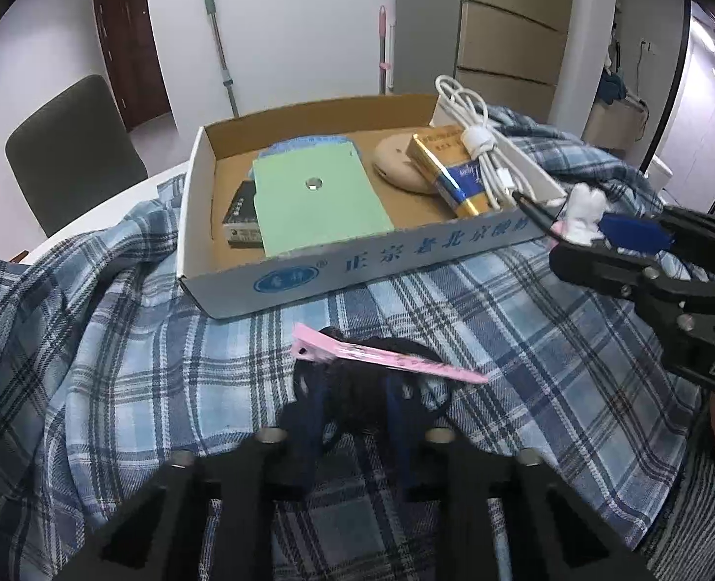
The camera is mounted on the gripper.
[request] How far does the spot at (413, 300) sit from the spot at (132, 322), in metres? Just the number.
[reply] 0.170
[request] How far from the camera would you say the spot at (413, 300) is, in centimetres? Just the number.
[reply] 16.1
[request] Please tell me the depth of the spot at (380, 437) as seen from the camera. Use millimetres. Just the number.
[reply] 118
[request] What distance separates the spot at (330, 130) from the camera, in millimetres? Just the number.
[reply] 264
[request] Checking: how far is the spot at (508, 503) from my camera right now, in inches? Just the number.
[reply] 2.3
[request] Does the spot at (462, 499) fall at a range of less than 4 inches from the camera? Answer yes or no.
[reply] yes
